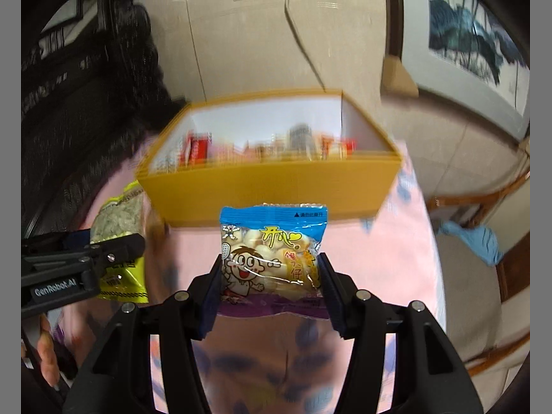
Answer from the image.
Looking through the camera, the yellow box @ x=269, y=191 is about 22cm away.
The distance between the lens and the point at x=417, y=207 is 27cm.
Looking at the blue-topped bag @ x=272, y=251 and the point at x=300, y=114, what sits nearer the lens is the blue-topped bag @ x=272, y=251.
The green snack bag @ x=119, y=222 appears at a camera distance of 12cm.
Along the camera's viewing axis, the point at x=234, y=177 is 20cm out.
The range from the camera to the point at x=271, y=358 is 17cm.
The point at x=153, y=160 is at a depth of 24cm.
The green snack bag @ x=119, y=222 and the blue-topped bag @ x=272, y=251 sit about 13cm from each other.
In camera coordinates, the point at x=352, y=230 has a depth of 26cm.
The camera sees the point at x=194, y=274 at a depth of 24cm.
